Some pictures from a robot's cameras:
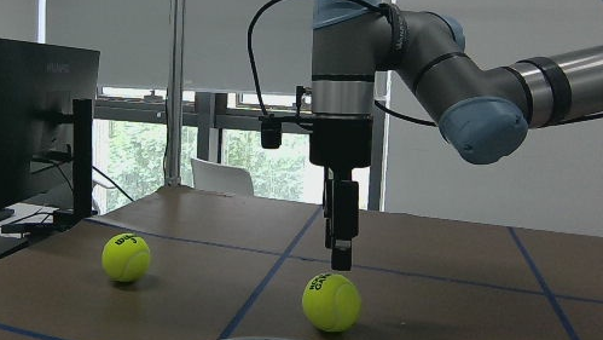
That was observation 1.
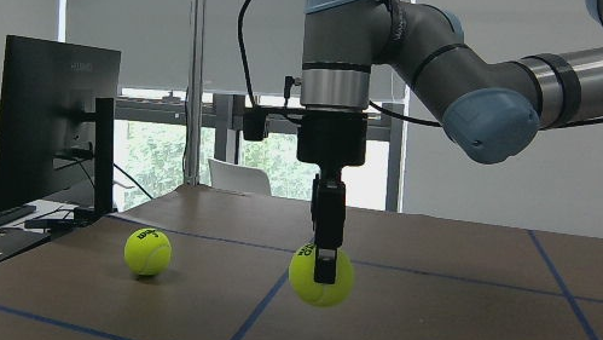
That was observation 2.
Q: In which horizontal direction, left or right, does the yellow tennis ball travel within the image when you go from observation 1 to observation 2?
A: Left.
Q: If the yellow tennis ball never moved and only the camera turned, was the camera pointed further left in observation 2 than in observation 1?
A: No.
